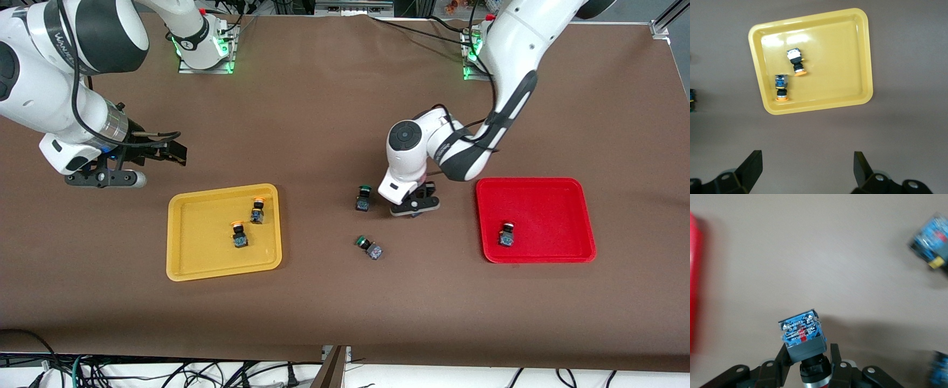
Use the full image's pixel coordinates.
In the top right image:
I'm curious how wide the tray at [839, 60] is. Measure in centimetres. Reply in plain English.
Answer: The tray at [839, 60] is approximately 33.5 cm in width.
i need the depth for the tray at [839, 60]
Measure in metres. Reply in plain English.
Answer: The camera sees the tray at [839, 60] at a depth of 0.469 m.
